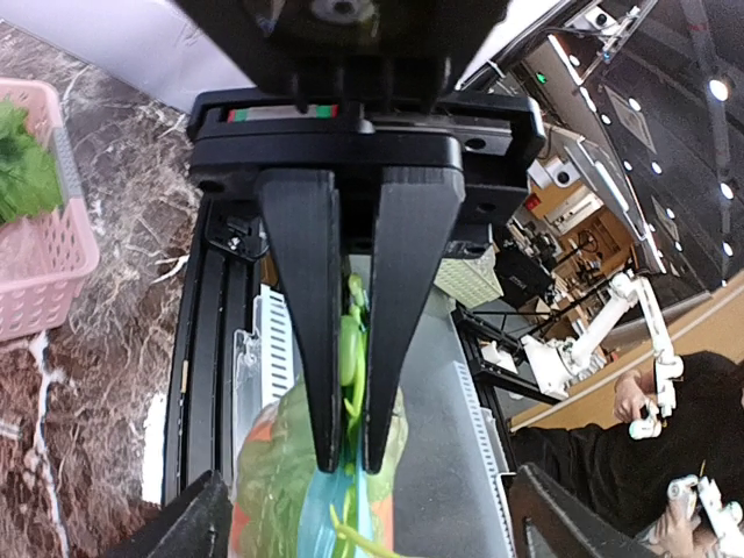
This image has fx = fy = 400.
In the gripper's forward direction, the gap from the tips to the pink basket @ [37, 297] measures 11cm.
The lateral move that lines the hand up with the pink basket @ [37, 297] is 20cm left.
